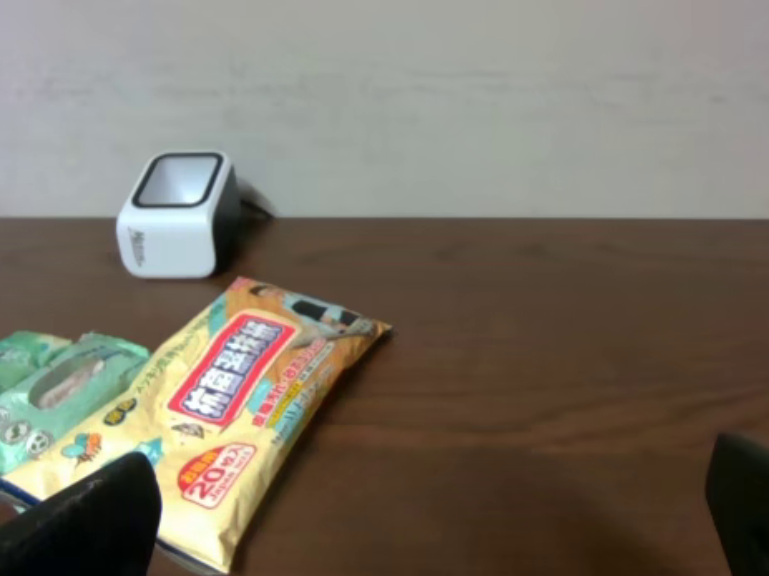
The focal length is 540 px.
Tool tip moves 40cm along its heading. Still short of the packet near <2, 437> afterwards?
no
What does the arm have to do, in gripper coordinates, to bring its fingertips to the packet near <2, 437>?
left: 23.0cm; down: 12.1cm; forward: 16.1cm
